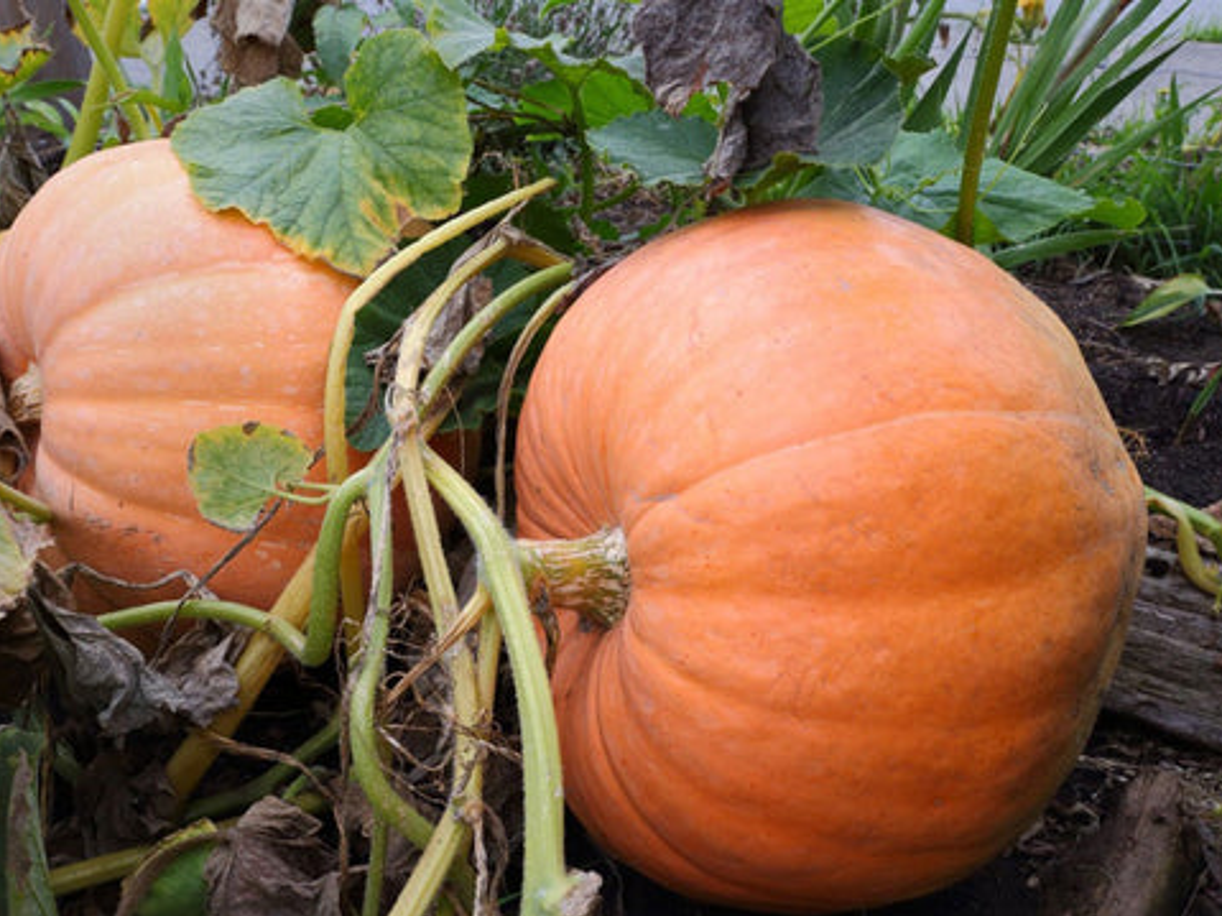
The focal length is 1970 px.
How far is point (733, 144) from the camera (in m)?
1.19
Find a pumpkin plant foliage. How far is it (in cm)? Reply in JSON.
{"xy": [338, 154], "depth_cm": 128.8}
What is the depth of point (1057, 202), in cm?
136.1
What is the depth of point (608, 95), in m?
1.42
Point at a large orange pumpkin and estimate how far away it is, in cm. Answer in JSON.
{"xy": [827, 554], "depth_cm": 106.3}
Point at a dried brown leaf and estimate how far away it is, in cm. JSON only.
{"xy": [136, 679], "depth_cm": 115.2}
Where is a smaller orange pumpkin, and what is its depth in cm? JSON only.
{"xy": [159, 366], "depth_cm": 127.8}
